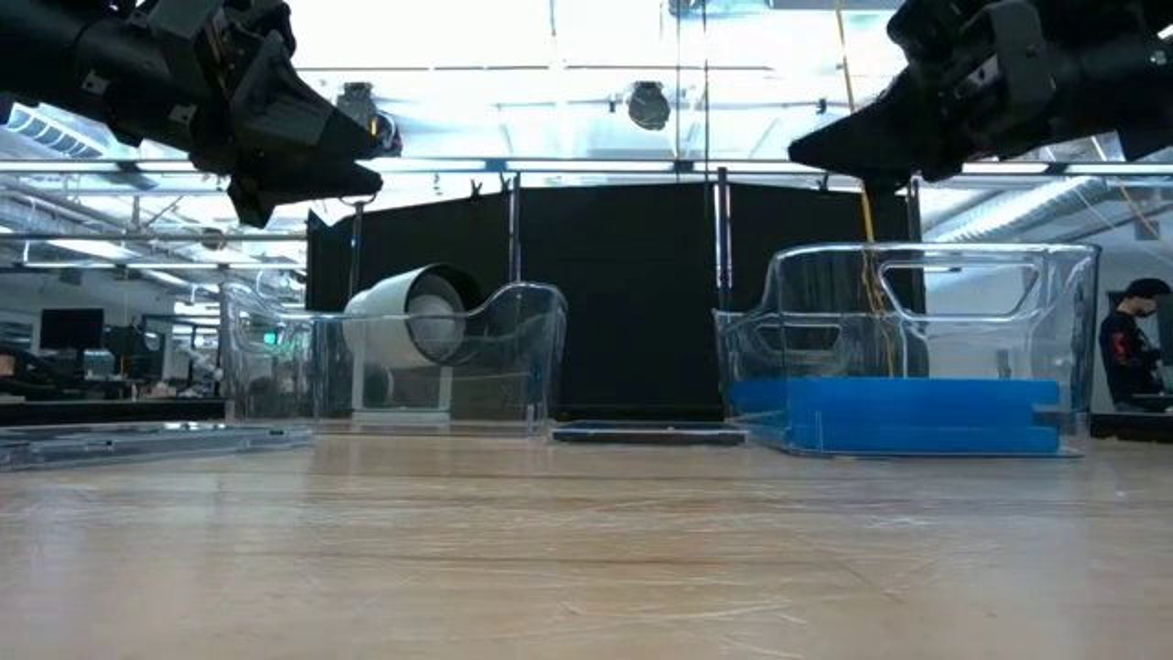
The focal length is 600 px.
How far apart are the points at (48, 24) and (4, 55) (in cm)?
2.7
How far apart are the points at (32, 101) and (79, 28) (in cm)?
10.4
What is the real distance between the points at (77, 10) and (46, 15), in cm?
1.4
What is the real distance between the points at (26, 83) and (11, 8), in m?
0.04
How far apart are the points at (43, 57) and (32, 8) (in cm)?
2.5
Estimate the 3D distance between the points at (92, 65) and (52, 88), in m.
0.03
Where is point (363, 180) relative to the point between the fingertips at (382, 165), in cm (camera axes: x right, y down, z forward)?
-1.6, 0.6, 1.3
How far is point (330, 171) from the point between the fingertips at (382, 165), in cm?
3.8
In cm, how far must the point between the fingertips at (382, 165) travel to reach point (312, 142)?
4.7
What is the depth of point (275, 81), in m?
0.32
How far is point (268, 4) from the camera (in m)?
0.34
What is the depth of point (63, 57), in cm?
30.5
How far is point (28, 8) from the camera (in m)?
0.30
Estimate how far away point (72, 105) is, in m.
0.32
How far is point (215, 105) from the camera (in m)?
0.32
